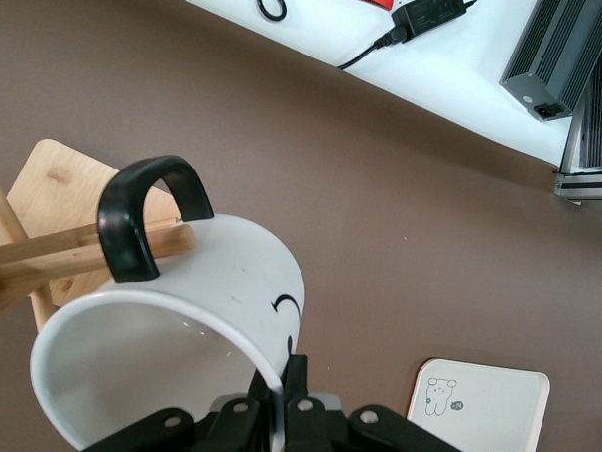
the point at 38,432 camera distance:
422 millimeters.
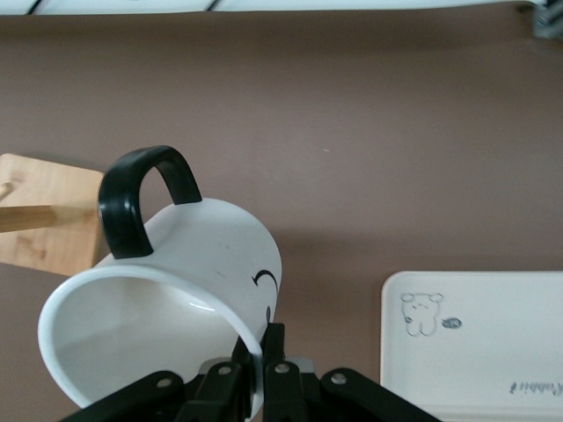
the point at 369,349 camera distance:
496 millimeters.
